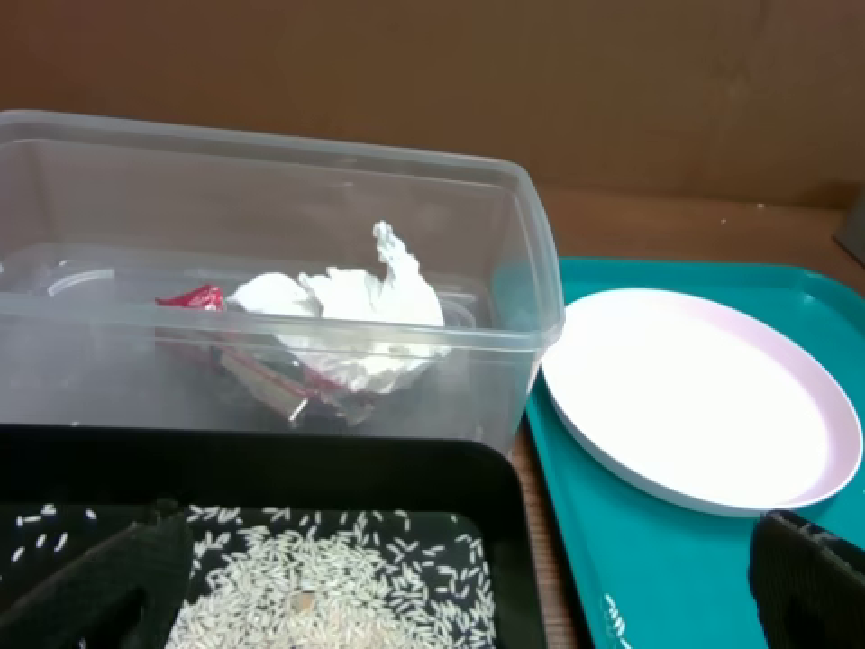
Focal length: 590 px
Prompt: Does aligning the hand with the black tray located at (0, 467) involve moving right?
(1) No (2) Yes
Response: (1)

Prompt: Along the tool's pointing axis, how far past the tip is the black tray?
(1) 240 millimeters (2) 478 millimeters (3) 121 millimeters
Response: (3)

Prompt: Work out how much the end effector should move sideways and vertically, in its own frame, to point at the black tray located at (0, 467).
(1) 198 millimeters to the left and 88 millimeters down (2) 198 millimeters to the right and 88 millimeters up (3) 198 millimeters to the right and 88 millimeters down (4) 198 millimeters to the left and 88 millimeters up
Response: (1)

